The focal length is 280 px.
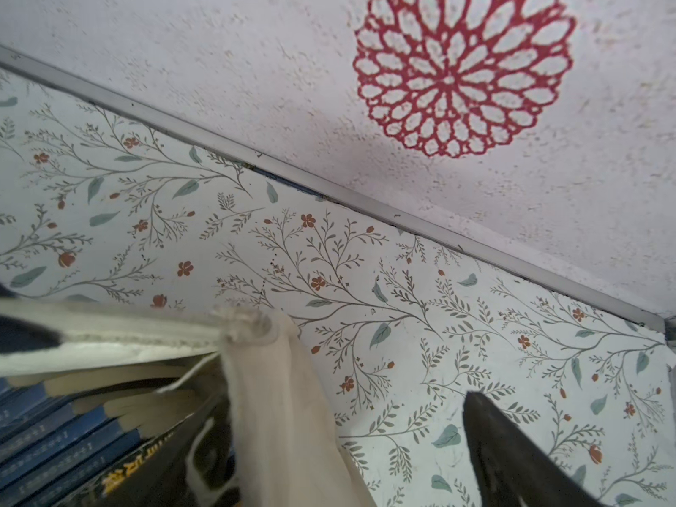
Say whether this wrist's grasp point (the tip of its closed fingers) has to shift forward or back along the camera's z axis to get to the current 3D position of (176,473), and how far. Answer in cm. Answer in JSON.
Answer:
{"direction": "back", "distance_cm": 2.5}

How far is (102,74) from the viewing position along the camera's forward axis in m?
0.40

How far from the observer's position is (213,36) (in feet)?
0.94

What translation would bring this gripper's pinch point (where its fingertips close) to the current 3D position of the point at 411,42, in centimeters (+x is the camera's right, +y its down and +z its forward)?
(5.5, -20.8, 12.8)

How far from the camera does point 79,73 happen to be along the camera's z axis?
405mm

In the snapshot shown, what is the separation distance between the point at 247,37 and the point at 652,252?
49.5 centimetres

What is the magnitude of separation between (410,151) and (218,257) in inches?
9.80

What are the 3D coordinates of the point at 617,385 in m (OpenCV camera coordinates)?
(0.345, 0.152, 0.338)

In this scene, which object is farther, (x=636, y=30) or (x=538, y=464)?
(x=636, y=30)

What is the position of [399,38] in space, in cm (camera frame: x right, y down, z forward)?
(5.0, -16.3, 22.5)

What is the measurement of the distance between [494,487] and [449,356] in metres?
0.26

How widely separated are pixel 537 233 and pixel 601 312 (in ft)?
0.45

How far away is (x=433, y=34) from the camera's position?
0.21 metres

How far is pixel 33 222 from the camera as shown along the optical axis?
328 millimetres

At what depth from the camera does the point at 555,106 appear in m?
0.22

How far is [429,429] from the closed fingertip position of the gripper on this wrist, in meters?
0.26

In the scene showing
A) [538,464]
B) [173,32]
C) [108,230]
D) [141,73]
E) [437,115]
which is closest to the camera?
[538,464]

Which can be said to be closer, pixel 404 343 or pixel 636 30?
pixel 636 30

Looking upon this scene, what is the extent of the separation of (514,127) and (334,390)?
11.71 inches

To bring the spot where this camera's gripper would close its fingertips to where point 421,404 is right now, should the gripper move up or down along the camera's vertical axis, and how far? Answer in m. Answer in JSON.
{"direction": "down", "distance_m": 0.103}

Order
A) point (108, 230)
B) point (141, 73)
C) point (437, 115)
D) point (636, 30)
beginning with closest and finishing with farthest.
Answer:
point (636, 30) < point (437, 115) < point (108, 230) < point (141, 73)

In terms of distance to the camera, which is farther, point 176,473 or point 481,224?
point 481,224

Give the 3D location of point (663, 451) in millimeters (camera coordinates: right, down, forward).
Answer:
(380, 214, 318)

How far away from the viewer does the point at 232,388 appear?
0.10m

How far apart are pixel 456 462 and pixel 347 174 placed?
13.15 inches

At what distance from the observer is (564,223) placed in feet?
1.07

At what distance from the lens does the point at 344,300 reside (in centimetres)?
33.3
